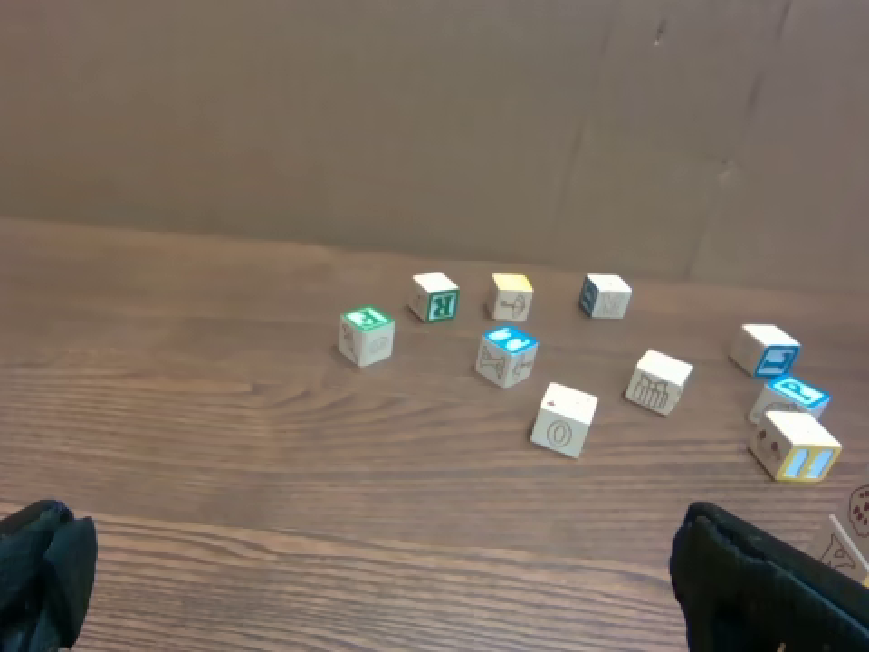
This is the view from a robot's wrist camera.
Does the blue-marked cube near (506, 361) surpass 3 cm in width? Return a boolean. true
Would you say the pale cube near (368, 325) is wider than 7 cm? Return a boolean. false
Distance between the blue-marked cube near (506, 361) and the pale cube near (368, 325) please approx 10.0 cm
